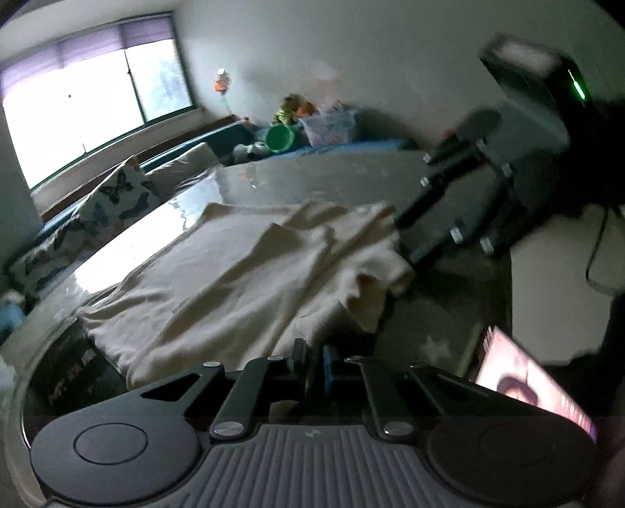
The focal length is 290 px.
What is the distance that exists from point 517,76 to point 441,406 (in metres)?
0.214

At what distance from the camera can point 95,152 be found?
1.890 metres

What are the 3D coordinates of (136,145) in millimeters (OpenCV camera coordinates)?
(-1667, -1209, 2145)

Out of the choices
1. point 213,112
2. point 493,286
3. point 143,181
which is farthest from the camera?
point 213,112

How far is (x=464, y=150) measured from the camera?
0.210m

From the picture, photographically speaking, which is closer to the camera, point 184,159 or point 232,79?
point 184,159

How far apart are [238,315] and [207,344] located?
0.109 feet

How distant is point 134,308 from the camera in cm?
28.0

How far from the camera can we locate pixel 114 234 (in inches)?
56.73

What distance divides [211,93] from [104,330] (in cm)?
304.4

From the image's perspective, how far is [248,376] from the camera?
0.293ft

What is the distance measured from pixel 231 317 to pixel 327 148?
6.449 feet

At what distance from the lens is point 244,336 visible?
0.636 ft

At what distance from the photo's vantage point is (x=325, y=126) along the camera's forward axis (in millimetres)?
1889

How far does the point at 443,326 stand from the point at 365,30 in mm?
2166

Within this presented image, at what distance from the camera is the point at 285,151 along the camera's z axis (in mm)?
2101

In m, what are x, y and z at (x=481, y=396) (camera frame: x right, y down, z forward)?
(0.046, 0.034, 0.067)

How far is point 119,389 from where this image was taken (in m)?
0.191

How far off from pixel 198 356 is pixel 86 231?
1.726 metres

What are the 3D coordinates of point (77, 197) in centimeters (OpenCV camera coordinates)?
(-176.0, -57.1, 155.6)

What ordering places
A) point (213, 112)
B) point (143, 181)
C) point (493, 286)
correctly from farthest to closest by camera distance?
1. point (213, 112)
2. point (143, 181)
3. point (493, 286)

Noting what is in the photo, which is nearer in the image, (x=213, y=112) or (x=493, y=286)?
(x=493, y=286)

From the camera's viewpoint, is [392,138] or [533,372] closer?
[533,372]
